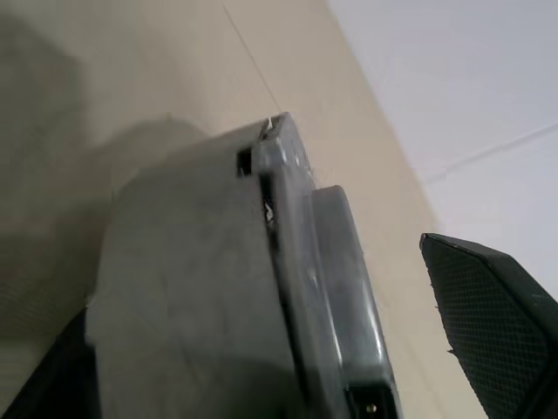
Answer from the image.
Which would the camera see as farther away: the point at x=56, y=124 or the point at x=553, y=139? point at x=553, y=139
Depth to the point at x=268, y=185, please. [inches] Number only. 2.6
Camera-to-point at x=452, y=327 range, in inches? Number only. 3.4
